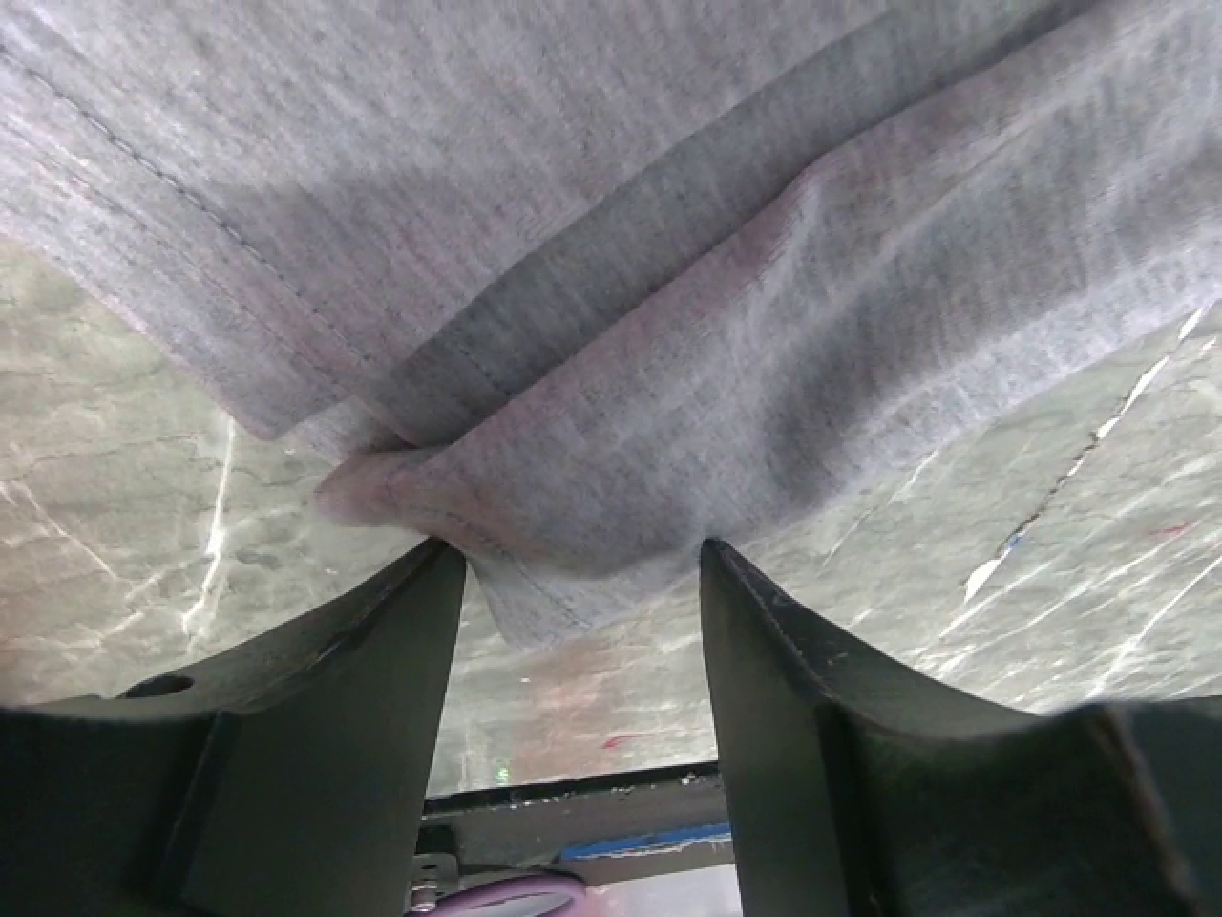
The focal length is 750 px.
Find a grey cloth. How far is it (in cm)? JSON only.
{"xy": [655, 272], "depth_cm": 11.1}
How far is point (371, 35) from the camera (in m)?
0.081
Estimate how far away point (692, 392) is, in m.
0.117
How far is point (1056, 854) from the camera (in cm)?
3.7
